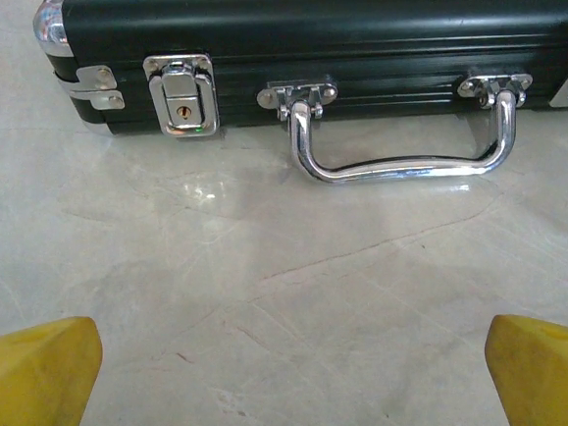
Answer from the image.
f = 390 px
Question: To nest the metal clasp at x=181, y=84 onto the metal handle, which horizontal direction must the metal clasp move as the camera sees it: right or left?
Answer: right

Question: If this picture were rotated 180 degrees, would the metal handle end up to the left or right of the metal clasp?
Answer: left

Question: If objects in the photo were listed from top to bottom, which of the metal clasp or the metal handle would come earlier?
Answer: the metal clasp

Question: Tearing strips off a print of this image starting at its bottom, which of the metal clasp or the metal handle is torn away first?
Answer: the metal handle

